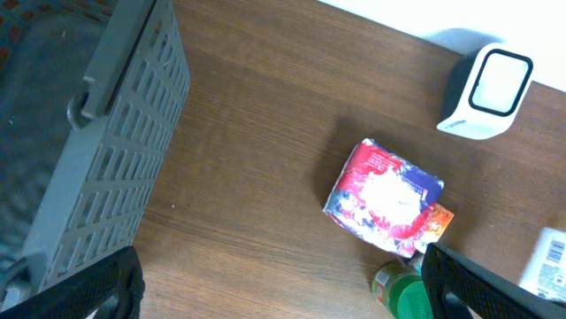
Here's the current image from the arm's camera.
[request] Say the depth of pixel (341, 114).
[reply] approx. 0.464 meters
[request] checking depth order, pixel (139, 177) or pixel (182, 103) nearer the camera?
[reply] pixel (139, 177)
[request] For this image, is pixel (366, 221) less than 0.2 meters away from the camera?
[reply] no
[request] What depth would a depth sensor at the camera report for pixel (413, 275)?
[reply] approx. 0.391 meters
